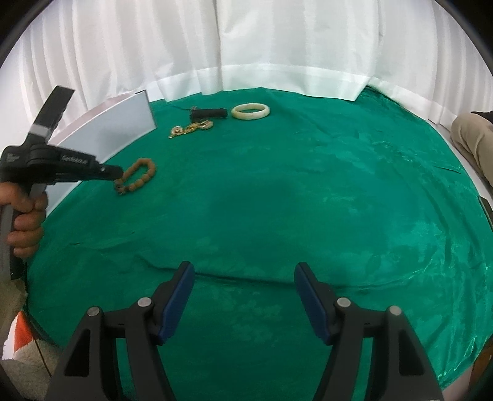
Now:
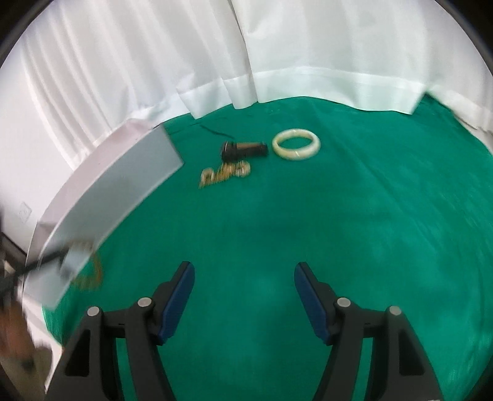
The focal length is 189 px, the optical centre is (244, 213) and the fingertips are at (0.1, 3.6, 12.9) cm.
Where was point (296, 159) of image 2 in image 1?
[250, 118]
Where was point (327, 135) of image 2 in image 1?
[277, 107]
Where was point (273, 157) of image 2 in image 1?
[231, 119]
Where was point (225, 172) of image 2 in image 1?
[191, 127]
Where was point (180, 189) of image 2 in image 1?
[152, 141]
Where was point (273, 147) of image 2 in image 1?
[232, 112]
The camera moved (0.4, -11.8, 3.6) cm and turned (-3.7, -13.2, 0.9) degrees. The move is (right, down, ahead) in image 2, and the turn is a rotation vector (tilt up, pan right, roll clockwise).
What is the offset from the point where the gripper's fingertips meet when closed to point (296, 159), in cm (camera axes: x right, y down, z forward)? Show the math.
In image 1: (250, 118)
Lens distortion: too large to triangulate
Depth: about 26.3 cm
Right of the camera: about 7.7 cm
Down from the camera: about -7.9 cm
Offset = (right, down, depth) - fingertips = (7.7, -7.9, 26.3) - (0.1, 3.6, 12.9) = (7.6, -11.5, 13.4) cm
Between the fingers? no
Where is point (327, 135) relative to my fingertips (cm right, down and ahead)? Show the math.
In image 1: (277, 107)
Lens distortion: too large to triangulate
Depth: about 27.0 cm
Right of the camera: about 13.7 cm
Down from the camera: about -12.7 cm
Offset = (right, down, depth) - fingertips = (13.7, -12.7, 27.0) - (0.1, 3.6, 12.9) = (13.6, -16.3, 14.1) cm
Between the fingers? no
